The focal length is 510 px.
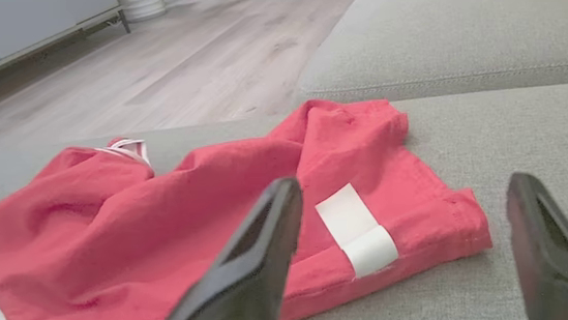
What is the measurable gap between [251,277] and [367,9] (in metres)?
0.92

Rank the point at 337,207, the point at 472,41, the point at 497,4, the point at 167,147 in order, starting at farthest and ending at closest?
1. the point at 497,4
2. the point at 472,41
3. the point at 167,147
4. the point at 337,207

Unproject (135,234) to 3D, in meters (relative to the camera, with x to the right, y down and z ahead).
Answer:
(-0.091, 0.047, 0.348)

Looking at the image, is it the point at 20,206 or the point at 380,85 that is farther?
the point at 380,85

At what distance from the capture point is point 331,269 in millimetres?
270

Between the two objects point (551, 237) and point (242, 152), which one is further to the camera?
point (242, 152)

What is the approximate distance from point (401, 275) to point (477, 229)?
0.159 ft

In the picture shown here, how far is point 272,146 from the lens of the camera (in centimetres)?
38.7

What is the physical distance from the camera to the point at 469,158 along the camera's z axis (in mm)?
360

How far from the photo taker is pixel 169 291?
1.055 feet

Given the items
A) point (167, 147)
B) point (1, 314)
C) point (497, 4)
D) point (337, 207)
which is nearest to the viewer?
point (337, 207)

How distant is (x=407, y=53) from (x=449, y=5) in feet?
0.56

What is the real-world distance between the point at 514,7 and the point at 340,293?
61.9cm

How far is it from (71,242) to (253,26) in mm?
2425

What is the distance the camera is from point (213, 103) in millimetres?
1785

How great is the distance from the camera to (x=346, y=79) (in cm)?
70.2

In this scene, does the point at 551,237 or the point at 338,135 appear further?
the point at 338,135

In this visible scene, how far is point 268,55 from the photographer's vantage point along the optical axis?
2149mm

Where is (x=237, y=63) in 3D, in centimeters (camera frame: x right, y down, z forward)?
(-17.9, -38.8, 213.7)

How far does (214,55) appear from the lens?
2.34 m

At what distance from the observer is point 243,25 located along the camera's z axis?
2.75m

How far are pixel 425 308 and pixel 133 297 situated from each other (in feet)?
0.57

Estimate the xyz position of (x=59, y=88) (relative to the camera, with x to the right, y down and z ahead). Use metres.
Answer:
(-0.953, -0.312, 2.456)
